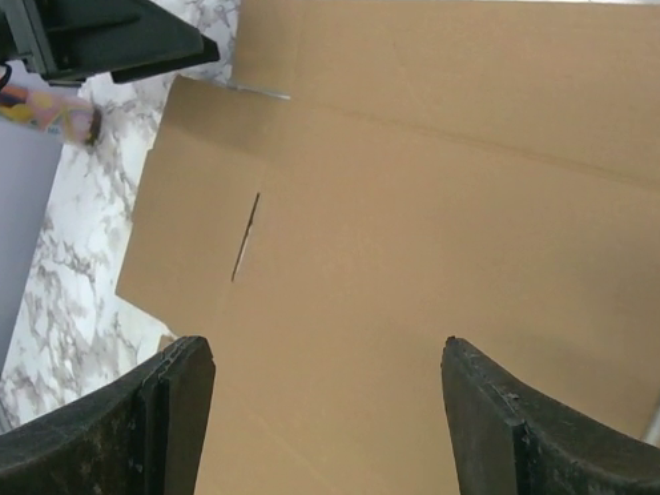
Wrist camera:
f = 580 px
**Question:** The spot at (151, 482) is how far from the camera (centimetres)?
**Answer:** Approximately 10.1 cm.

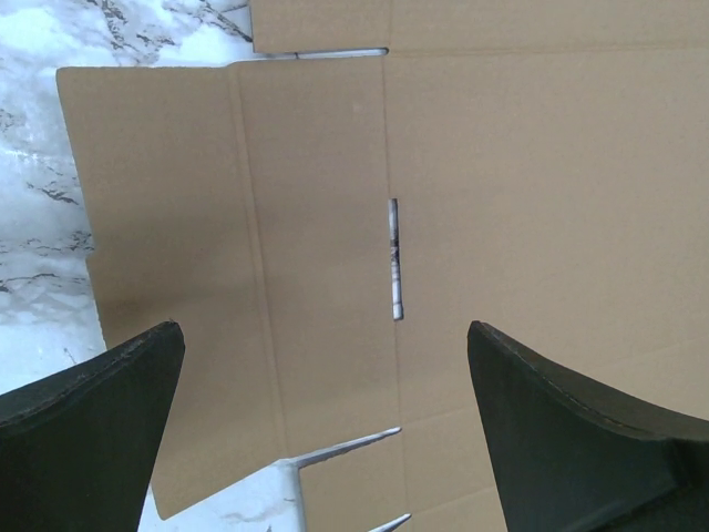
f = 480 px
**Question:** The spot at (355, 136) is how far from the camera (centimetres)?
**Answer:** Approximately 20.7 cm.

